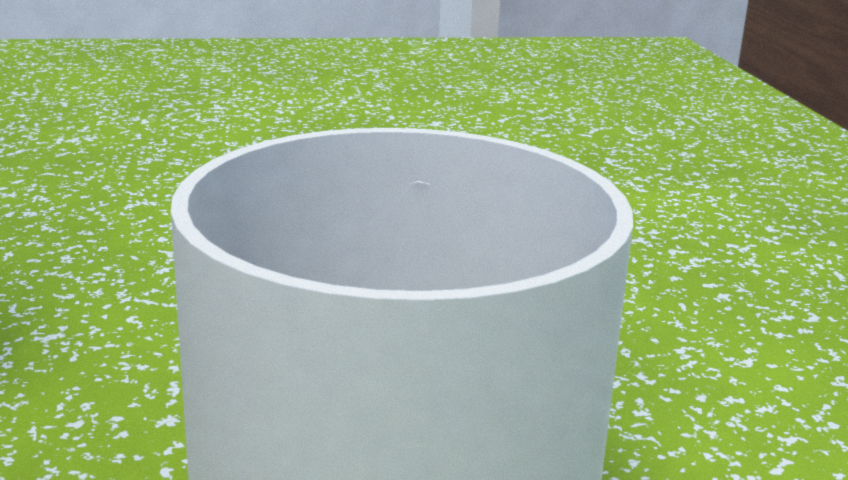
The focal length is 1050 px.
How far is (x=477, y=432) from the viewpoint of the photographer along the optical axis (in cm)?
17.8

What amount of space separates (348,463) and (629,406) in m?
0.136

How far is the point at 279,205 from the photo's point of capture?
9.43 inches

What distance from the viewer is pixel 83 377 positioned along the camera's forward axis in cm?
29.9

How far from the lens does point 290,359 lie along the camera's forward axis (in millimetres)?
174

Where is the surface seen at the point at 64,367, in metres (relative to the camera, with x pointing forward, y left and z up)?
(0.304, 0.104, -0.037)

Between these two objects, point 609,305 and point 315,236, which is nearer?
point 609,305

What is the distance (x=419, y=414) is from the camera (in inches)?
6.87

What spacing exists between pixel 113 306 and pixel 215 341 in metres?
0.168

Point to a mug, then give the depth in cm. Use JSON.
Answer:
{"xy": [396, 352], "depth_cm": 17.0}

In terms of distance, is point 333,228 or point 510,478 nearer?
point 510,478

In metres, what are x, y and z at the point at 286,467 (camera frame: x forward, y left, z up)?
(0.183, 0.024, -0.040)

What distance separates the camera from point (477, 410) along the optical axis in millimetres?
177

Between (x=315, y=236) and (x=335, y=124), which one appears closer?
(x=315, y=236)

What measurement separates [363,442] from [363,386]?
0.011m

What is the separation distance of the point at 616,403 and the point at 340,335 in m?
0.147

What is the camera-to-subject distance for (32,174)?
0.447m

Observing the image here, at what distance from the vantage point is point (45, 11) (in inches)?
87.72
